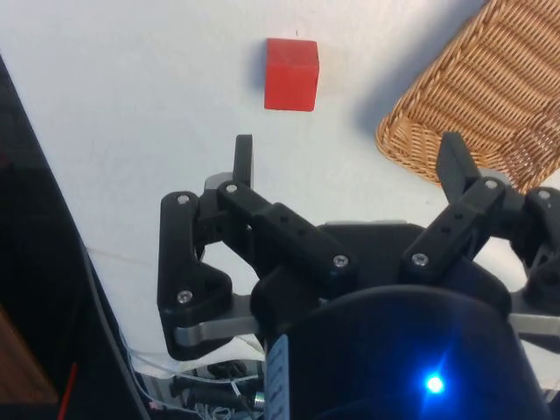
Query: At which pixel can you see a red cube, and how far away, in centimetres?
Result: (290, 73), 49.4 centimetres
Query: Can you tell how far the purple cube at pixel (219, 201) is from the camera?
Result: No purple cube in view.
